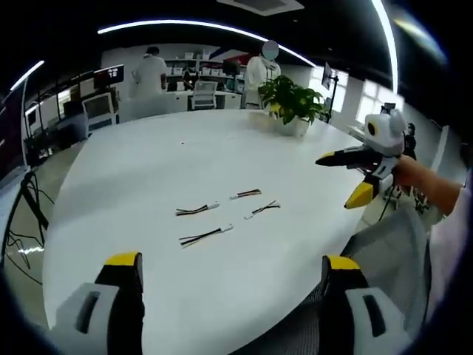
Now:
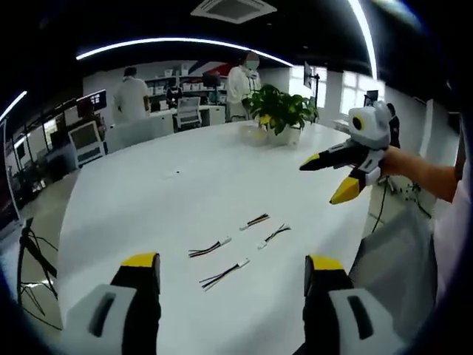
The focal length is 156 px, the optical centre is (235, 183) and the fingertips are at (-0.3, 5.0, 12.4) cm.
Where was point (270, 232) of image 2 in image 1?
[259, 206]
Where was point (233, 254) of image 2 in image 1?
[218, 218]
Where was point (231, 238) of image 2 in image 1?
[219, 204]
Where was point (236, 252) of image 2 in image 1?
[221, 218]
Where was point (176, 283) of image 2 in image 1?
[157, 237]
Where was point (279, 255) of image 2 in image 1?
[264, 228]
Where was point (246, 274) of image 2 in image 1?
[227, 239]
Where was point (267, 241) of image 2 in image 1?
[254, 213]
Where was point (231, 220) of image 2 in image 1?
[223, 189]
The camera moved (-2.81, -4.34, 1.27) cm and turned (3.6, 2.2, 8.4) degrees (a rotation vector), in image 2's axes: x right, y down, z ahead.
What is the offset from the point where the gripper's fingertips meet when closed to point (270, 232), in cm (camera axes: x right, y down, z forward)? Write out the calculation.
Match in image 1: (259, 206)
Lens distortion: too large to triangulate
Depth: about 32.3 cm
Right of the camera: about 7.7 cm
Down from the camera: about 10.6 cm
From the fingertips = (right, down, depth) - fingertips = (7.7, 10.6, 32.3) - (-0.3, 5.0, 12.4) = (8.0, 5.6, 19.9) cm
Would closing now pinch that exact spot? no
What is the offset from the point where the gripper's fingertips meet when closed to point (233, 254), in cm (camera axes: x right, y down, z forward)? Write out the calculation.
Match in image 1: (218, 218)
Lens distortion: too large to triangulate
Depth: about 27.9 cm
Right of the camera: about -0.4 cm
Down from the camera: about 13.5 cm
From the fingertips = (right, down, depth) - fingertips = (-0.4, 13.5, 27.9) - (-0.3, 5.0, 12.4) = (-0.1, 8.5, 15.5) cm
Would closing now pinch that exact spot? no
